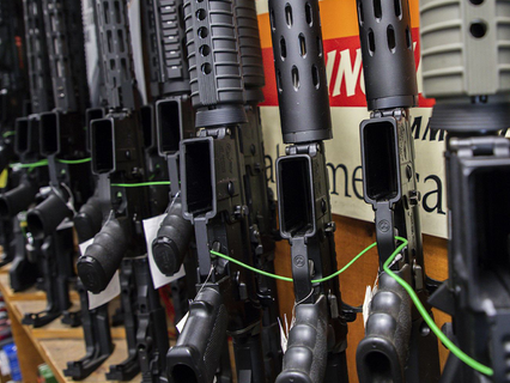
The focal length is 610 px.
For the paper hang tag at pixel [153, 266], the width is 1.7 inches.
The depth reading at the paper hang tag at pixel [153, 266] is 27.5 inches.
